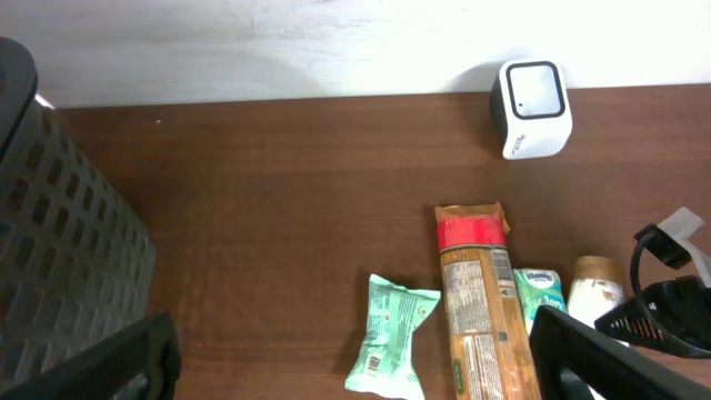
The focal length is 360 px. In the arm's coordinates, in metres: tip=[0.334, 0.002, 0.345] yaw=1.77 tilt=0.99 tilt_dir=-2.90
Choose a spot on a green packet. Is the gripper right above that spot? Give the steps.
Green packet: pixel (401, 306)
Spot straight below the gripper: (372, 391)
Gap right in the image: about 0.034 m
Gap up in the image: about 0.085 m
Image right, in the arm's axes = (cos(yaw), sin(yaw)) = (cos(1.77), sin(1.77)) = (-0.198, 0.980)
Image up, in the arm's axes = (-sin(yaw), cos(yaw)) = (-0.980, -0.198)
Move = gap right * image right + gap up * image up = 0.034 * (-0.198, 0.980) + 0.085 * (-0.980, -0.198) = (-0.090, 0.016) m
Target = tip + move = (0.334, 0.002) + (-0.090, 0.016) = (0.244, 0.018) m
Distance to move = sqrt((-0.090)^2 + 0.016^2) = 0.091 m
Lined up (within 0.02 m)? 0.091 >= 0.02, so no
